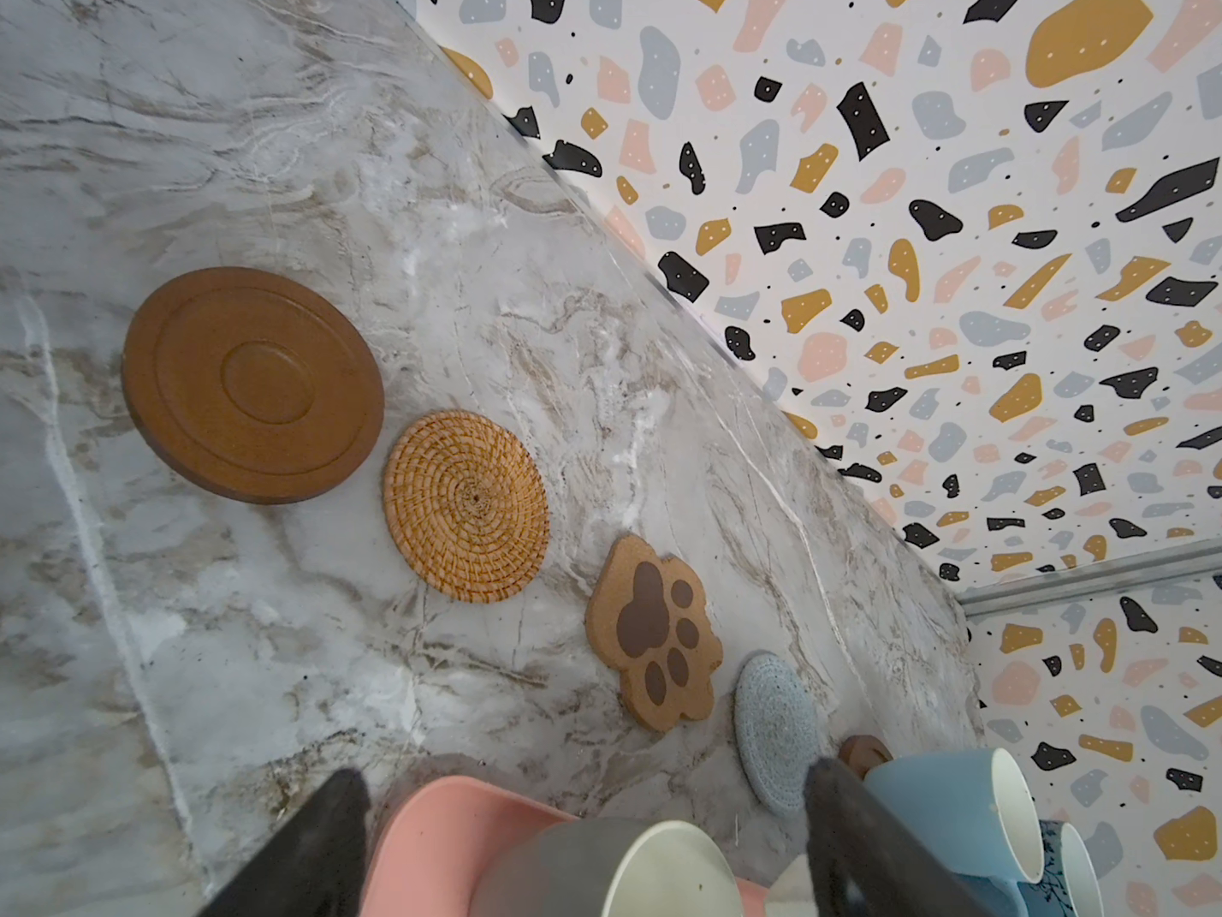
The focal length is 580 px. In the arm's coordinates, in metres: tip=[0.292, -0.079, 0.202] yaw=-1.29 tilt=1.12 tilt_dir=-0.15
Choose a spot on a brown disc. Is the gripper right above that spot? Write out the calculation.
Brown disc: at (248, 372)
Going straight down, the gripper lands at: (247, 810)
Gap right in the image ≈ -0.043 m
Gap up in the image ≈ 0.168 m
Image right, in the arm's axes = (cos(yaw), sin(yaw)) = (cos(-1.29), sin(-1.29)) = (0.277, -0.961)
Image up, in the arm's axes = (-sin(yaw), cos(yaw)) = (0.961, 0.277)
Move = gap right × image right + gap up × image up = -0.043 × (0.277, -0.961) + 0.168 × (0.961, 0.277) = (0.150, 0.088) m
Goal = tip + move = (0.292, -0.079) + (0.150, 0.088) = (0.442, 0.009) m
Distance to move = √(0.150² + 0.088²) = 0.174 m
Lined up (within 0.02 m)? 0.174 ≥ 0.02, so no
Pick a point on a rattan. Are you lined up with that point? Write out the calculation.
Rattan: at (465, 501)
Going straight down, the gripper lands at: (247, 810)
Gap right in the image ≈ 0.076 m
Gap up in the image ≈ 0.142 m
Image right, in the arm's axes = (cos(yaw), sin(yaw)) = (cos(-1.29), sin(-1.29)) = (0.277, -0.961)
Image up, in the arm's axes = (-sin(yaw), cos(yaw)) = (0.961, 0.277)
Move = gap right × image right + gap up × image up = 0.076 × (0.277, -0.961) + 0.142 × (0.961, 0.277) = (0.158, -0.034) m
Goal = tip + move = (0.292, -0.079) + (0.158, -0.034) = (0.450, -0.113) m
Distance to move = √(0.158² + (-0.034)²) = 0.162 m
Lined up (within 0.02 m)? 0.162 ≥ 0.02, so no
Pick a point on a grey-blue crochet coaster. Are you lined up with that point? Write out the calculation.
Grey-blue crochet coaster: at (779, 733)
Going straight down, the gripper lands at: (247, 810)
Gap right in the image ≈ 0.360 m
Gap up in the image ≈ 0.044 m
Image right, in the arm's axes = (cos(yaw), sin(yaw)) = (cos(-1.29), sin(-1.29)) = (0.277, -0.961)
Image up, in the arm's axes = (-sin(yaw), cos(yaw)) = (0.961, 0.277)
Move = gap right × image right + gap up × image up = 0.360 × (0.277, -0.961) + 0.044 × (0.961, 0.277) = (0.142, -0.334) m
Goal = tip + move = (0.292, -0.079) + (0.142, -0.334) = (0.434, -0.413) m
Distance to move = √(0.142² + (-0.334)²) = 0.363 m
Lined up (within 0.02 m)? 0.363 ≥ 0.02, so no
